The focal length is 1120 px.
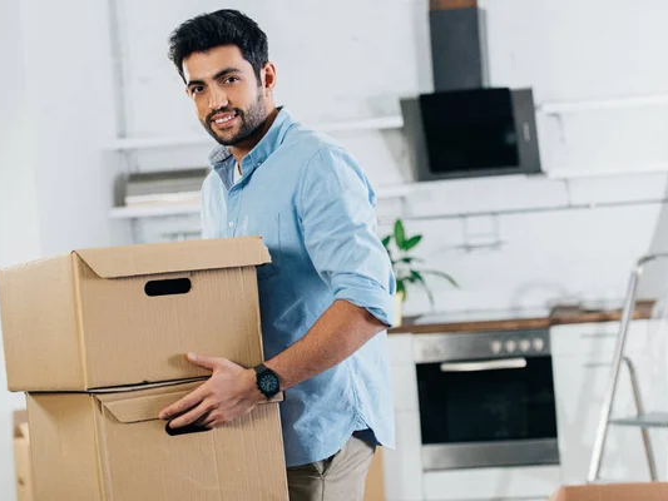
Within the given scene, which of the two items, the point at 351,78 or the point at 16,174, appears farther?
the point at 351,78

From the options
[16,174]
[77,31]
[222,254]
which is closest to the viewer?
[222,254]

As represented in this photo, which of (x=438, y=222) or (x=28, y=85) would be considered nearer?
(x=28, y=85)

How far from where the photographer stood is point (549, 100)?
5.15m

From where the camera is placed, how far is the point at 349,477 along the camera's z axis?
1.68 metres

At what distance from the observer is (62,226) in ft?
14.9

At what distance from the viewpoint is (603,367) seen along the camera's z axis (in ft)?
14.8

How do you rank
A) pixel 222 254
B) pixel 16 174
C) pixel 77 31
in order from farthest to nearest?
pixel 77 31
pixel 16 174
pixel 222 254

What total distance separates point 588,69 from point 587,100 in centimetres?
16

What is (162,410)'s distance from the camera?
1474mm

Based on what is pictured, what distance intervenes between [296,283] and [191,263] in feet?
0.73

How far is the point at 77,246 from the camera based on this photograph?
4716 millimetres

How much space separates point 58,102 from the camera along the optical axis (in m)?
4.60

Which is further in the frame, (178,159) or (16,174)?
(178,159)

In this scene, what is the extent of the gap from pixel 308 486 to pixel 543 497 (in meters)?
3.03

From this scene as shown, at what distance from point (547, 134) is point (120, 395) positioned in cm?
396

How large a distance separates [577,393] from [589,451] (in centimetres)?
24

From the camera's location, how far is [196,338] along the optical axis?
4.96ft

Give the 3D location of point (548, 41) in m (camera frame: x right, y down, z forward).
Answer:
(0.99, -0.96, 5.15)

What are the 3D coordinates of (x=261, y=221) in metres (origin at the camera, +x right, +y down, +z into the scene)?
(-0.11, -0.04, 1.69)

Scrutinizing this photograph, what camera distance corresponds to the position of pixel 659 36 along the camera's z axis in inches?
201

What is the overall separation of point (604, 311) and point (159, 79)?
2368mm

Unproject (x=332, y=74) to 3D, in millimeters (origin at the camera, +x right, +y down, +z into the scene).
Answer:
(-6, -831, 5274)
